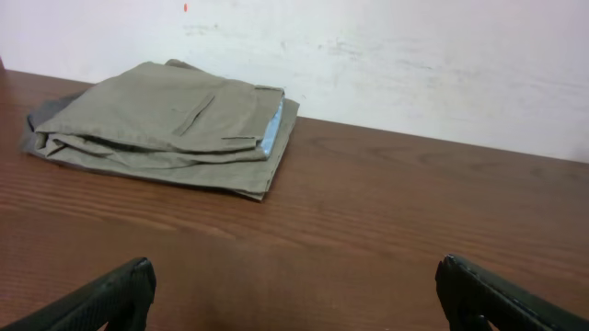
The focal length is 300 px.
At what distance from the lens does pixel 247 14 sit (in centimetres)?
51.7

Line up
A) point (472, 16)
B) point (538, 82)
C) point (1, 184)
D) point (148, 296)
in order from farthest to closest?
point (538, 82)
point (472, 16)
point (1, 184)
point (148, 296)

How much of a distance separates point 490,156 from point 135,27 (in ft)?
2.376

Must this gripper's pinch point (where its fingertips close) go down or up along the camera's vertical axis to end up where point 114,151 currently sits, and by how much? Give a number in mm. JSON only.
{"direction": "up", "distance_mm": 52}

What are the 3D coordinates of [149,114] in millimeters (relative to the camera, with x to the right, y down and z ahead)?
(-207, -72, 418)

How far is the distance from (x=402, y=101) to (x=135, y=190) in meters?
0.493

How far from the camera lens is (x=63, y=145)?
1.195ft

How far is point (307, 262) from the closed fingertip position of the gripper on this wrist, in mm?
220

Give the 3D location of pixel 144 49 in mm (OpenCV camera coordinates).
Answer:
(-284, -217, 550)

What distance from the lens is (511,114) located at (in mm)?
602

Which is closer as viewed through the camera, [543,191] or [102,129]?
[102,129]

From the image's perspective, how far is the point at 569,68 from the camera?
0.552 meters

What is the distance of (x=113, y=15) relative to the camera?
521 millimetres

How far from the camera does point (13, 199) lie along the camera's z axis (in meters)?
0.306

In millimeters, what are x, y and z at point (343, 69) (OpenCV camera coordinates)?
(88, -182, 562)

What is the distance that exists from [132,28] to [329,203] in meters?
0.471

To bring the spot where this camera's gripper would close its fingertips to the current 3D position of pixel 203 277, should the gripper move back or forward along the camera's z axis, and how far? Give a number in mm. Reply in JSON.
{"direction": "forward", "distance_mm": 175}

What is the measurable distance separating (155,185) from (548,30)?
26.88 inches

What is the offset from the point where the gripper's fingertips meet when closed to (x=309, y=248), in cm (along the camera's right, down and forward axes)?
(1.5, 5.5, 22.6)

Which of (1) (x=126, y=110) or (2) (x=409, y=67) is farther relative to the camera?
(2) (x=409, y=67)

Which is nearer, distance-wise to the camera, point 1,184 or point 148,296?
point 148,296

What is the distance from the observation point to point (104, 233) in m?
0.290

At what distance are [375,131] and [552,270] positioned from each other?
14.06 inches

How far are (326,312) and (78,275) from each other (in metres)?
0.213

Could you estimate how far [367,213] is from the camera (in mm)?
389

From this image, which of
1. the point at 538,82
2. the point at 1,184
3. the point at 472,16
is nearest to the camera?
the point at 1,184

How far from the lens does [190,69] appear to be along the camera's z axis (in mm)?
540
